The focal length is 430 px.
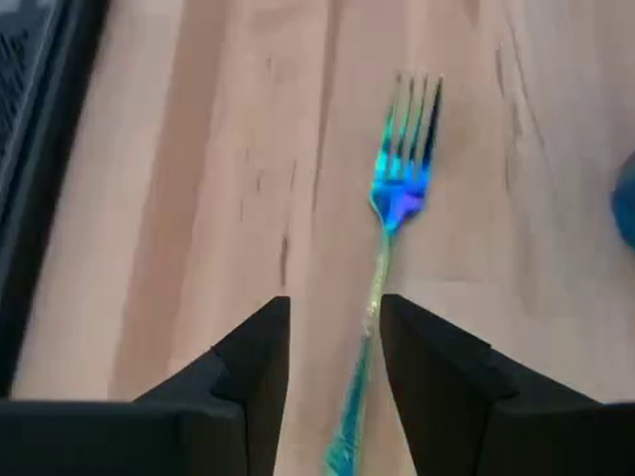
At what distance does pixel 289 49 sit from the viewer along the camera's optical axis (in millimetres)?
225

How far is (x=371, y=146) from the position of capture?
20.2 centimetres

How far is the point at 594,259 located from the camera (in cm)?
17.4

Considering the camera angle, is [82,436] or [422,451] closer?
[82,436]

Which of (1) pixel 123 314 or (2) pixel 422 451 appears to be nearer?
(2) pixel 422 451

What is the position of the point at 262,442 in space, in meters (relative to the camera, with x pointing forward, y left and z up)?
(0.068, 0.009, -0.033)

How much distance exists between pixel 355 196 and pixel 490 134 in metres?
0.067

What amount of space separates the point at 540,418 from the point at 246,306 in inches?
5.94

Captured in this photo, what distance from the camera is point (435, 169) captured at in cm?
19.4

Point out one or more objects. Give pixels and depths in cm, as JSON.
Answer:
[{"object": "teal-blue fork", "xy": [405, 185], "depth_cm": 18.8}]

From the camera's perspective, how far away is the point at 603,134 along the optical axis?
0.618ft

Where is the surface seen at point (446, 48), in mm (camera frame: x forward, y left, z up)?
(211, -63, 93)

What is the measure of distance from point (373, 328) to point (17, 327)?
171 mm

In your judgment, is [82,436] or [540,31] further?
[540,31]

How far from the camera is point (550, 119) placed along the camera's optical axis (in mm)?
194

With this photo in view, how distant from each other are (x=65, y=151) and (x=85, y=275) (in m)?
0.073

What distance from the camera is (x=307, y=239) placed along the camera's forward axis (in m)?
0.193

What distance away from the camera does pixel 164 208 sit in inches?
8.21
